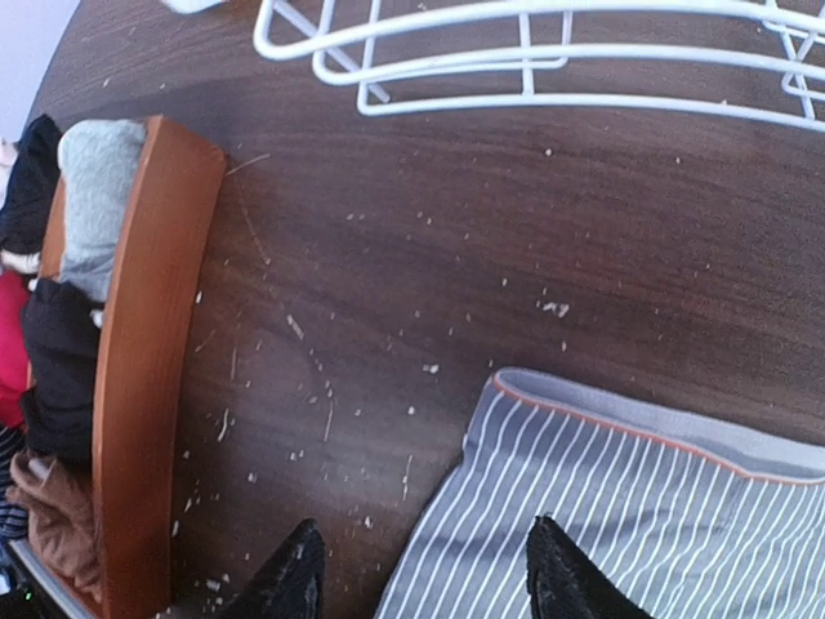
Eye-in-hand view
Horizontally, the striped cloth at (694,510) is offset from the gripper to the right.
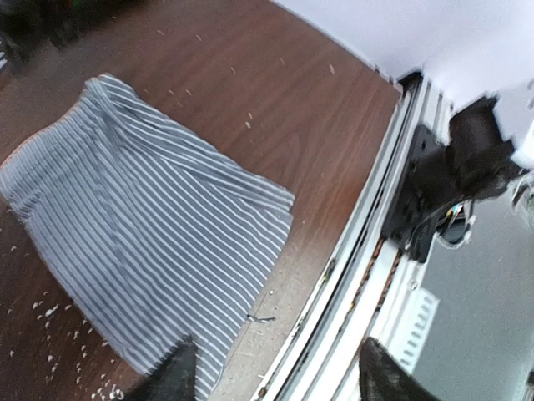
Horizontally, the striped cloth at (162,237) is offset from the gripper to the left.
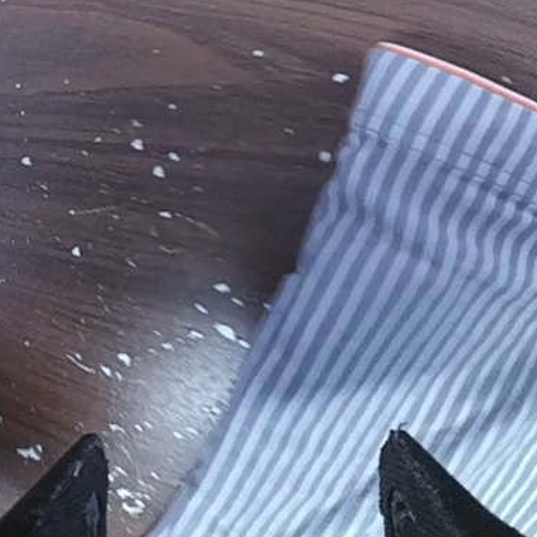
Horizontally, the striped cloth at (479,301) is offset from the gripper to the right.
